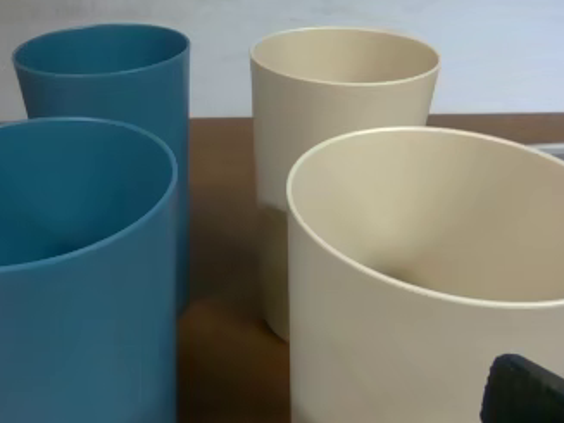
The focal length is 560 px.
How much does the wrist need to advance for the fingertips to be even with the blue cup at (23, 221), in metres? 0.112
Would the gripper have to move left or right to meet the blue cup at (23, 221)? left
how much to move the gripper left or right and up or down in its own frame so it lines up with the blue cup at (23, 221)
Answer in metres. left by 0.074 / down by 0.031
